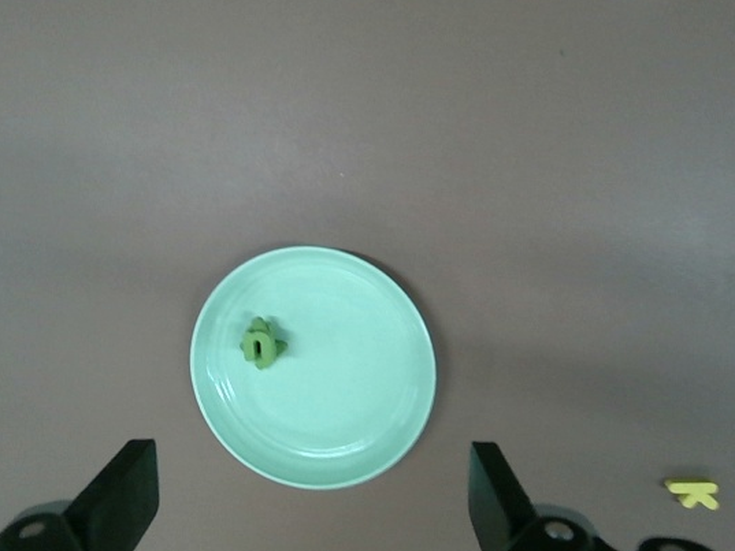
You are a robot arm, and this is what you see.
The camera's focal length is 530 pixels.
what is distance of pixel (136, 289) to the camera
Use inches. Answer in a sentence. From the look of it, pixel (136, 289) is 18.1 inches from the camera.
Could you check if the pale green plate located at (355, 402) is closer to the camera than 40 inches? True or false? True
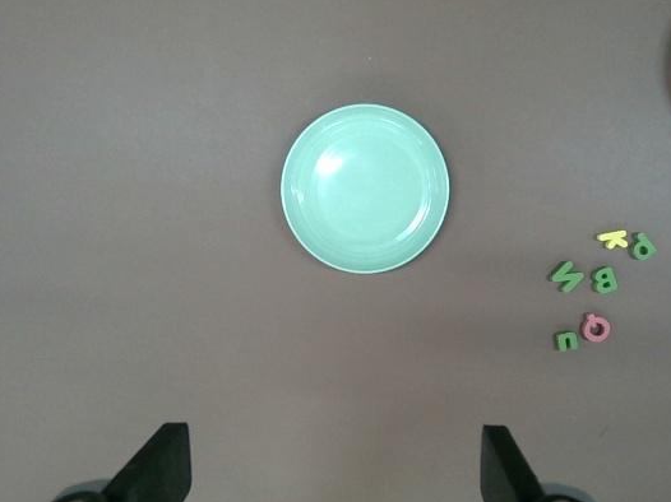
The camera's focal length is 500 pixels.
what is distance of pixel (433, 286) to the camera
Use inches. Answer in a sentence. From the look of it, pixel (433, 286) is 24.5 inches from the camera.
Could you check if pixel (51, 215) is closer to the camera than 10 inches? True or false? False
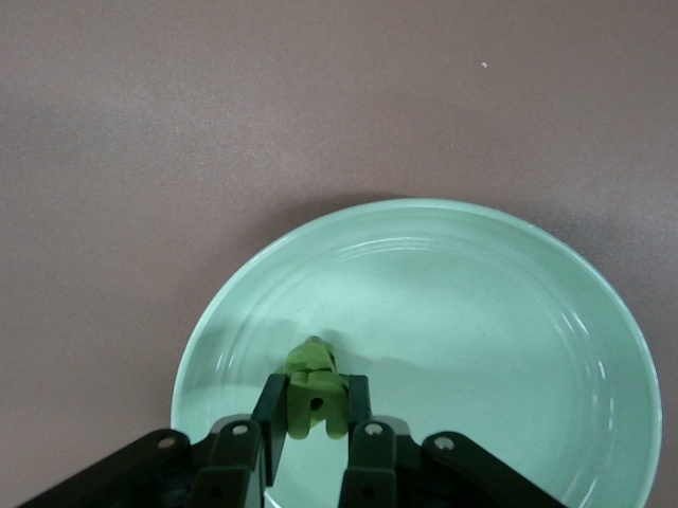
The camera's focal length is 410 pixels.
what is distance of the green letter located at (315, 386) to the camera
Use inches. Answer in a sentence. From the look of it, the green letter located at (315, 386) is 6.0 inches from the camera.
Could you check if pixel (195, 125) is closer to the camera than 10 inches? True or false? True
